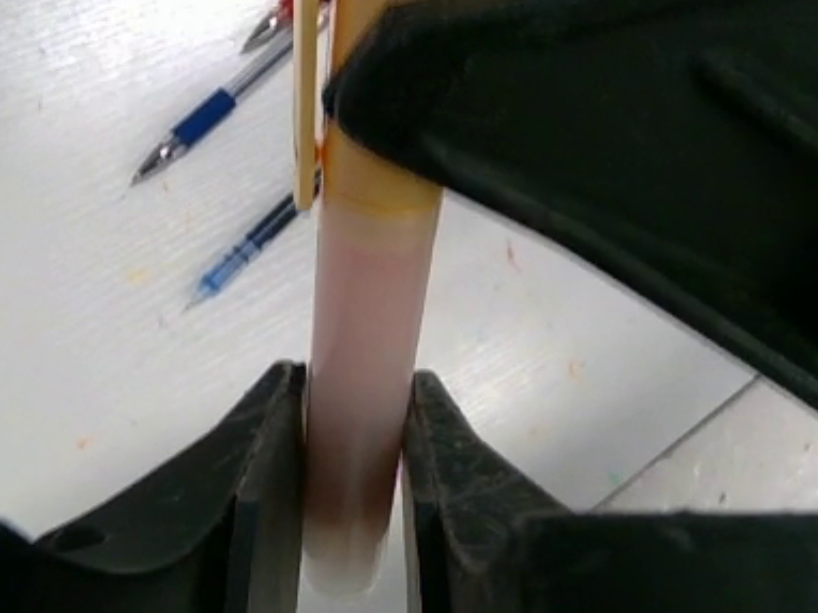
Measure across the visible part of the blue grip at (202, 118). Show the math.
True size ≈ 2.8 cm
Endpoints: (180, 140), (229, 95)
Size in the image = √((229 − 180)² + (140 − 95)²) = 67 px
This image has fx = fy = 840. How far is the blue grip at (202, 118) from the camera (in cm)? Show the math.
Distance from the camera = focal length × true size ÷ size in the image = 840 × 2.8 ÷ 67 = 35.1 cm
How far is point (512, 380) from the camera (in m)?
0.416
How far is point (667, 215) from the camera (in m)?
0.099
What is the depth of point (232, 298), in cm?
35.9
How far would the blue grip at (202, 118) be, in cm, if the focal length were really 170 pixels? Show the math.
Distance from the camera = focal length × true size ÷ size in the image = 170 × 2.8 ÷ 67 = 7.1 cm
